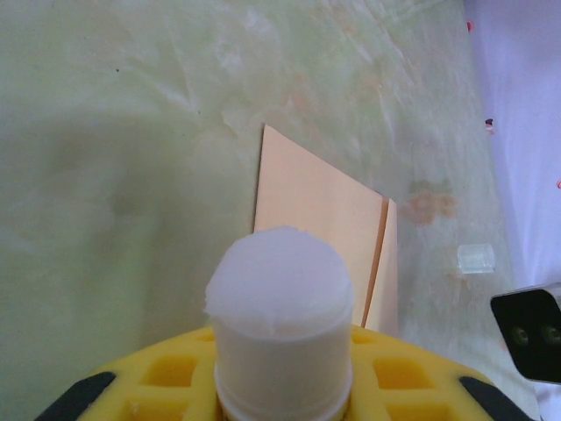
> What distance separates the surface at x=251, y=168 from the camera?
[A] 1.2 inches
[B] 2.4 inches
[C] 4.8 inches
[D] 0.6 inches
[C] 4.8 inches
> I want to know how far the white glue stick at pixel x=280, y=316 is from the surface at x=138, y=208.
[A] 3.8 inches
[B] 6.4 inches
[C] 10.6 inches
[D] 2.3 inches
[D] 2.3 inches
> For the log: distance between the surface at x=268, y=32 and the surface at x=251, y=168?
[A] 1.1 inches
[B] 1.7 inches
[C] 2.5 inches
[C] 2.5 inches
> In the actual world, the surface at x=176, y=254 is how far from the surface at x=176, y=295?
0.4 inches
